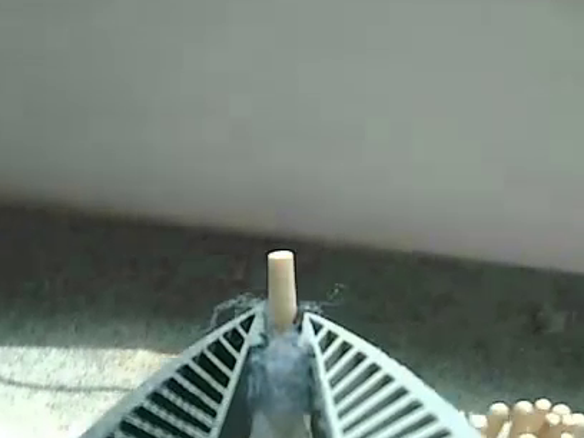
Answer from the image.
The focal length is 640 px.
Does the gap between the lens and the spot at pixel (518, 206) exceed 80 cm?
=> no
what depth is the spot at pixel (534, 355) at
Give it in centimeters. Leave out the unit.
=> 44.0
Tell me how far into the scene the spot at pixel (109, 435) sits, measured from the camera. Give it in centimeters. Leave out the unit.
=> 9.3
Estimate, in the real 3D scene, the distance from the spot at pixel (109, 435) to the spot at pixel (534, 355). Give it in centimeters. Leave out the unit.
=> 40.1
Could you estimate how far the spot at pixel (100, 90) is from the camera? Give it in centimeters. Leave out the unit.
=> 40.6
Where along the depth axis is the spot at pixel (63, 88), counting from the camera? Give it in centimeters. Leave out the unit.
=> 40.9
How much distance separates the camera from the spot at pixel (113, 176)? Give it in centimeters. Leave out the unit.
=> 46.4
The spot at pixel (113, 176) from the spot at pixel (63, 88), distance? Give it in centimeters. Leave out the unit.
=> 7.7
